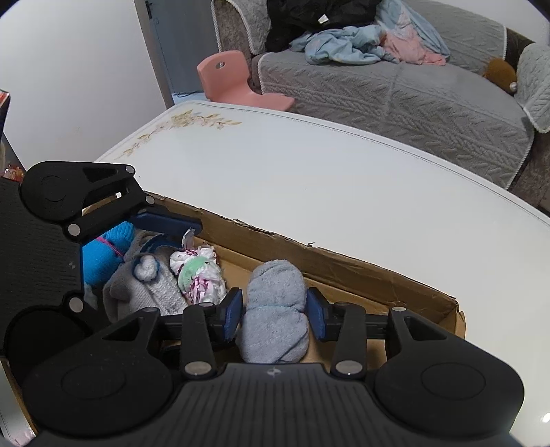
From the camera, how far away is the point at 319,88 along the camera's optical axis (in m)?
0.83

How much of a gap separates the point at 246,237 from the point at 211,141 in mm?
214

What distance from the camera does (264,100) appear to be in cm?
92.7

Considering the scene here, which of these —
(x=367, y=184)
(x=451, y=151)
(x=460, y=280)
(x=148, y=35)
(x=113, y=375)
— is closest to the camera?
(x=113, y=375)

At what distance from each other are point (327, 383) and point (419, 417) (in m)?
0.02

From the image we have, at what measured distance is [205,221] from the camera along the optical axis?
188 millimetres

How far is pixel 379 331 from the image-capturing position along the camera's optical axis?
3.54 inches

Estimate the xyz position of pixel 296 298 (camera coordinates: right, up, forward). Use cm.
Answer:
(1.2, -3.4, 13.7)

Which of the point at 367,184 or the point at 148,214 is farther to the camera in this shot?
the point at 367,184

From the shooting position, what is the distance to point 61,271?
85 millimetres

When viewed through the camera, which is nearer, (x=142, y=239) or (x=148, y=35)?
(x=142, y=239)

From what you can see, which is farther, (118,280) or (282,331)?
(118,280)

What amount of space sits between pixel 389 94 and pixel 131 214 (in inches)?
34.00

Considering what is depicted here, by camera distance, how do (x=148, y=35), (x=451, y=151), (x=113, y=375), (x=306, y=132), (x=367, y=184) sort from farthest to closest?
(x=148, y=35) → (x=451, y=151) → (x=306, y=132) → (x=367, y=184) → (x=113, y=375)

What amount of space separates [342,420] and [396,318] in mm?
54

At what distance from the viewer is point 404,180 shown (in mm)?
243

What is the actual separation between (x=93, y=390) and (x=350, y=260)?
0.14m

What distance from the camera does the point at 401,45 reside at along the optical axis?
707 mm

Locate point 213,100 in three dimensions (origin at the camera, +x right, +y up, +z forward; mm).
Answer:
(-226, 508, 845)

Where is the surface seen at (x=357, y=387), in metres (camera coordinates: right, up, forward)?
(0.018, -0.033, 0.047)

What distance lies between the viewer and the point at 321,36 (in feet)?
2.45

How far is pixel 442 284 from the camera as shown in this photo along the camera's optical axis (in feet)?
0.55

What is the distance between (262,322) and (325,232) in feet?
0.36
